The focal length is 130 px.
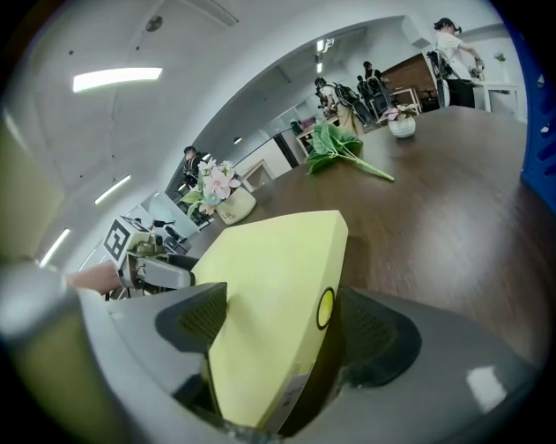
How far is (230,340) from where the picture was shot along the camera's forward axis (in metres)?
0.069

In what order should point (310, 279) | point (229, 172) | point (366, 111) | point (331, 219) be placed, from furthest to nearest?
point (366, 111) → point (229, 172) → point (331, 219) → point (310, 279)

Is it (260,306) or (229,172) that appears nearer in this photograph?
(260,306)

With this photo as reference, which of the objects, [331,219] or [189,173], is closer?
[331,219]

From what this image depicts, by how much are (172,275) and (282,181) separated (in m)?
0.401

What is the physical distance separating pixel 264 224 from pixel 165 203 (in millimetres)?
5966

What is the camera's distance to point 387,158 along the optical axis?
0.622 ft

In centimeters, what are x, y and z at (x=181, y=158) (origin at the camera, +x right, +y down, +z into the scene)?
(-267.8, -177.0, 303.4)

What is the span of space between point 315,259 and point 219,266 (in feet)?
0.323

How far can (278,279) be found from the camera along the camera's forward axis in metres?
0.089

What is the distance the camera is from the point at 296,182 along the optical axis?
1.162ft

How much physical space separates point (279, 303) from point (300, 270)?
0.082 feet

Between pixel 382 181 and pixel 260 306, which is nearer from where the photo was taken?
pixel 260 306

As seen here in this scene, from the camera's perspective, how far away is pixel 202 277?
0.132 m

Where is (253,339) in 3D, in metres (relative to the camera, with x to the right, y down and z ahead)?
(-0.015, 0.072, 0.065)

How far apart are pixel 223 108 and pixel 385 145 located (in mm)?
3200

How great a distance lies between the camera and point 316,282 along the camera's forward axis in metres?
0.074

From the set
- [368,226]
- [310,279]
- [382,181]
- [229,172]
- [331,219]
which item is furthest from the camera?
[229,172]

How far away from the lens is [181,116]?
2.193m

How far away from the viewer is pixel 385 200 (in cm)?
13.7

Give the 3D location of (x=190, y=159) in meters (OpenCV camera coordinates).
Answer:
(-1.374, -0.987, 1.765)

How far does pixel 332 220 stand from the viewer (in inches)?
3.96

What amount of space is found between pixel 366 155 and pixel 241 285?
0.326 m
